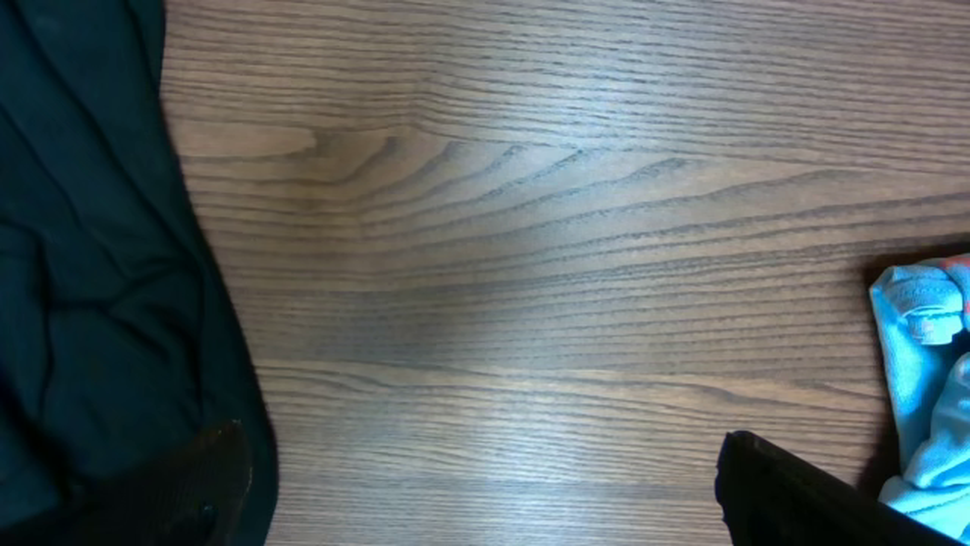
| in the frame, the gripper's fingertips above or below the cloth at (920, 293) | below |
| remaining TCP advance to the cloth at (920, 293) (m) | 0.144 |
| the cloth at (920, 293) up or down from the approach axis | down |
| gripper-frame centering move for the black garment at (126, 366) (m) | left by 0.187 and down by 0.082 |
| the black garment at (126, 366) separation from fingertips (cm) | 24.5 |
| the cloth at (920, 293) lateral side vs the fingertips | right |
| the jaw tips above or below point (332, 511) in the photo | above |
